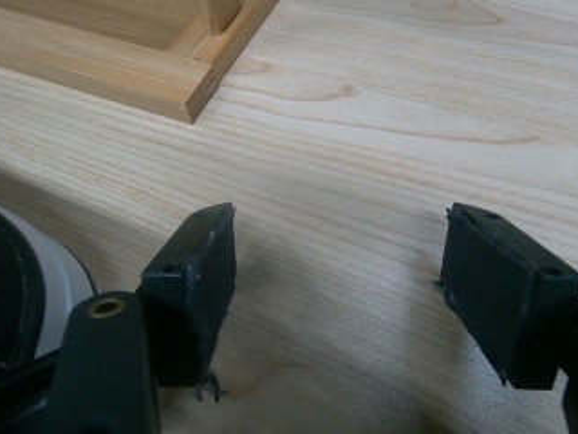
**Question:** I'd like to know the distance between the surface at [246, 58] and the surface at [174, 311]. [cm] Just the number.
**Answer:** 11.7

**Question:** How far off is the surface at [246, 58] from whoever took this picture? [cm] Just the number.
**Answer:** 15.4

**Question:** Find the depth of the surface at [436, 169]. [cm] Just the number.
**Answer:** 12.5

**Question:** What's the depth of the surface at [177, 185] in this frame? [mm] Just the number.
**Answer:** 126

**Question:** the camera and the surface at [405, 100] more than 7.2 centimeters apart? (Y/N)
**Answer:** Y

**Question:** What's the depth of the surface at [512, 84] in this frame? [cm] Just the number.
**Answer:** 14.3

